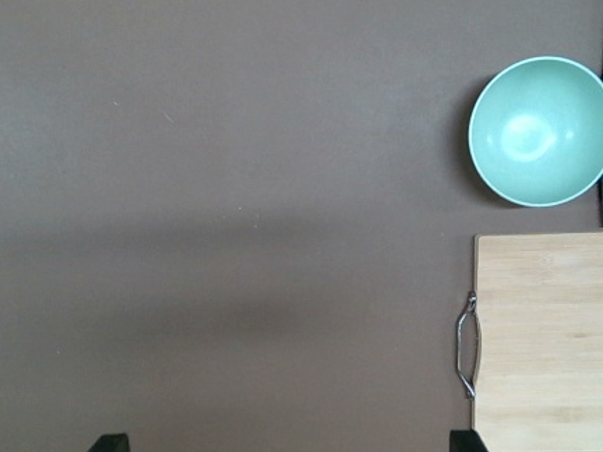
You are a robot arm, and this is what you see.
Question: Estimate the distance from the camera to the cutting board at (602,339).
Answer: About 537 millimetres from the camera.

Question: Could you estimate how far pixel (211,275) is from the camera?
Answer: 574 millimetres or so.

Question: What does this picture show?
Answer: A light teal bowl and a pale wooden board with a metal handle sit at the right side of a mostly empty grayish-brown surface, with dark gripper tips at the bottom edge.

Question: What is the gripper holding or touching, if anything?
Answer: Nothing visible

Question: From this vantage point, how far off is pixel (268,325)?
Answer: Pixel (268,325) sits about 575 millimetres away.

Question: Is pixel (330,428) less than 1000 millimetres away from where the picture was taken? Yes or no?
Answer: yes

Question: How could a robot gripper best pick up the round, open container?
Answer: Pinch its rim gently with one finger inside and one outside, keeping it level.

